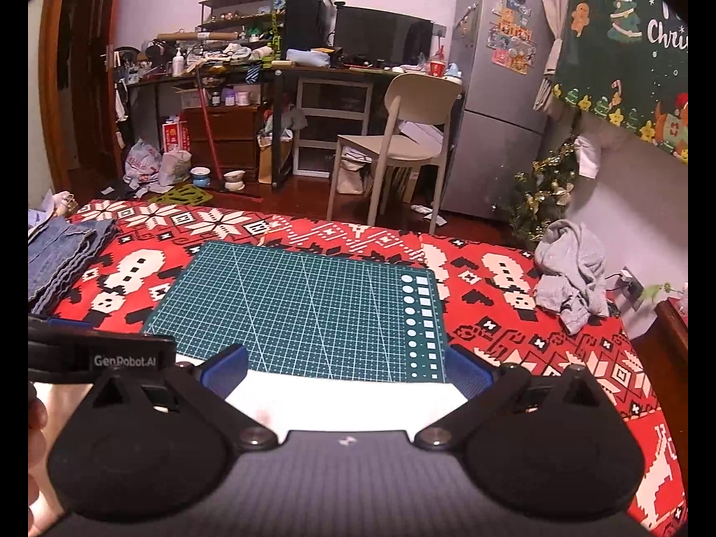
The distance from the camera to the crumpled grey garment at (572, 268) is 345 mm.
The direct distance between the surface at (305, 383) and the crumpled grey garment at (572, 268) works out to 382 mm.
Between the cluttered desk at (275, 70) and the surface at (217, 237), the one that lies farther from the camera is the cluttered desk at (275, 70).
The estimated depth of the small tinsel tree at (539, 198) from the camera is 1238 mm.
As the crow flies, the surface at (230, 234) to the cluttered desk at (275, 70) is 1303 mm.
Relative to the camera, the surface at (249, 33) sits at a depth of 1445 mm.
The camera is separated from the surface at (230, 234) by 404 mm.
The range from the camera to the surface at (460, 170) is 1510 mm.
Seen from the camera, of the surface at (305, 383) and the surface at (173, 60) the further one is the surface at (173, 60).
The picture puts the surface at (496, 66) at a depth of 1131 mm.
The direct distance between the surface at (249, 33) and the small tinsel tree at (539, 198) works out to 1951 mm.
